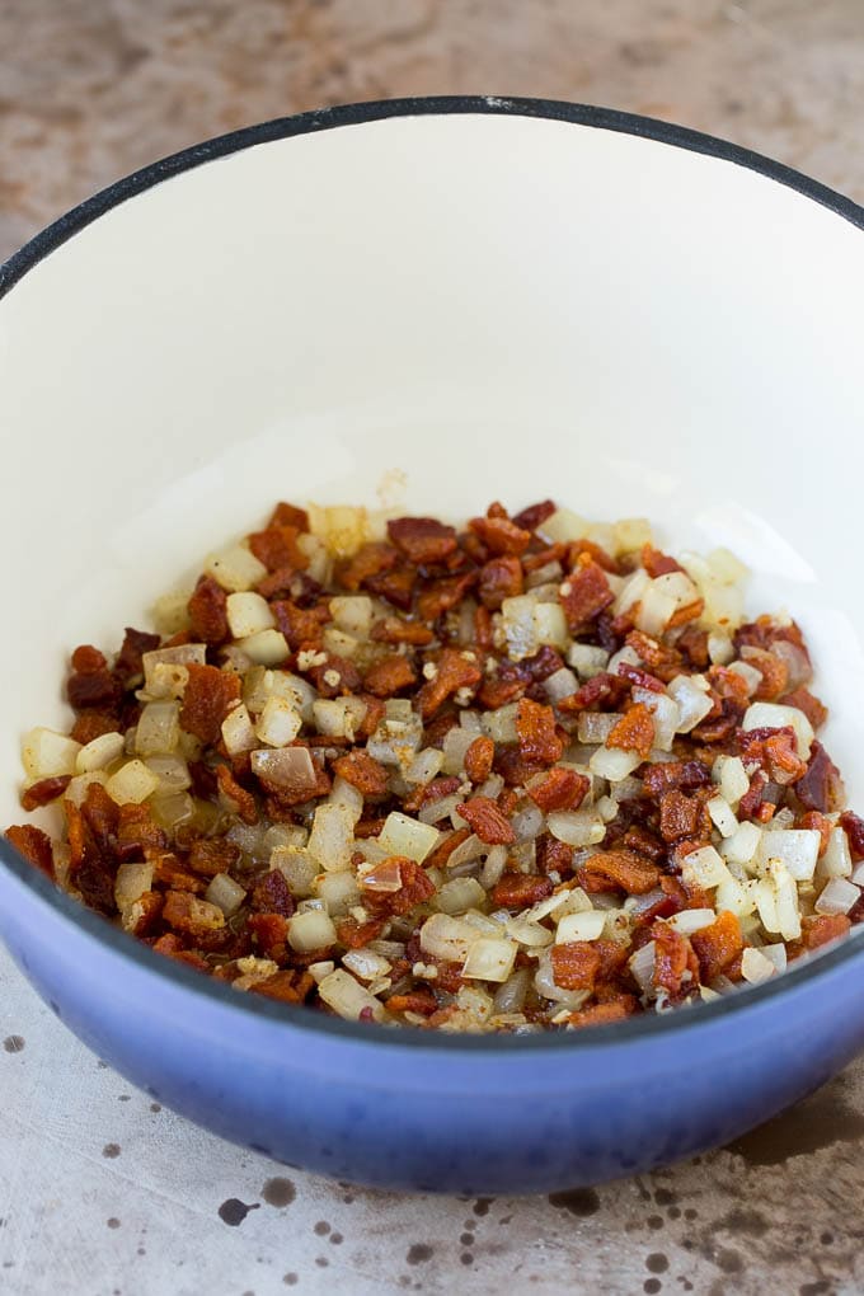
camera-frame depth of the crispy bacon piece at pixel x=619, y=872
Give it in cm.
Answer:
55.3cm
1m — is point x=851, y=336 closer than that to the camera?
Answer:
yep
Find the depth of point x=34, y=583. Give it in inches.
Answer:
23.1in
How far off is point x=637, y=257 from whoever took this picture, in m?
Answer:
0.640m
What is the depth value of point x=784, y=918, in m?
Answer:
0.547m
